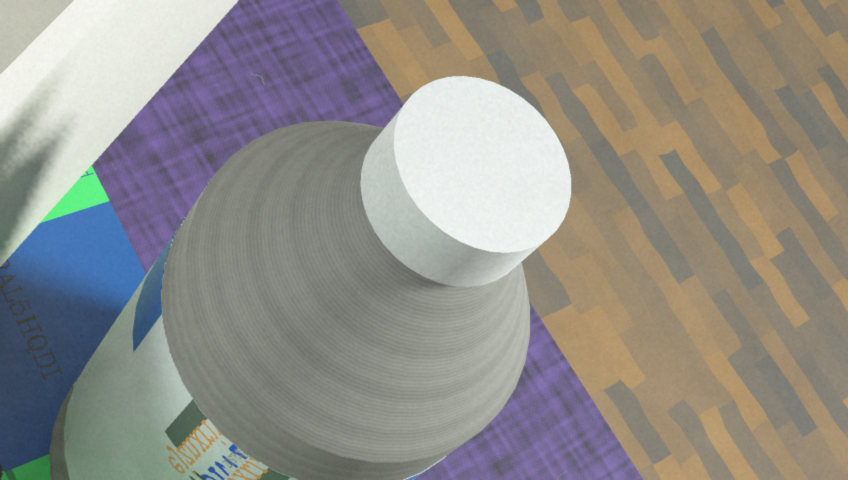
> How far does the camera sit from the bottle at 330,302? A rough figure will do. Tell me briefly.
It's about 24 cm away.
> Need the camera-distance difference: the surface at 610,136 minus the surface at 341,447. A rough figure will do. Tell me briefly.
The surface at 610,136 is 105 cm farther back.
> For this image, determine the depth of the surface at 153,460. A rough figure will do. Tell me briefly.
Roughly 29 cm from the viewpoint.
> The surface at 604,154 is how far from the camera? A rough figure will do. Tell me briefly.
129 cm.
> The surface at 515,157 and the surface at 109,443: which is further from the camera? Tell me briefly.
That would be the surface at 109,443.
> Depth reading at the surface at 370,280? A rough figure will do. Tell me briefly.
24 cm or so.
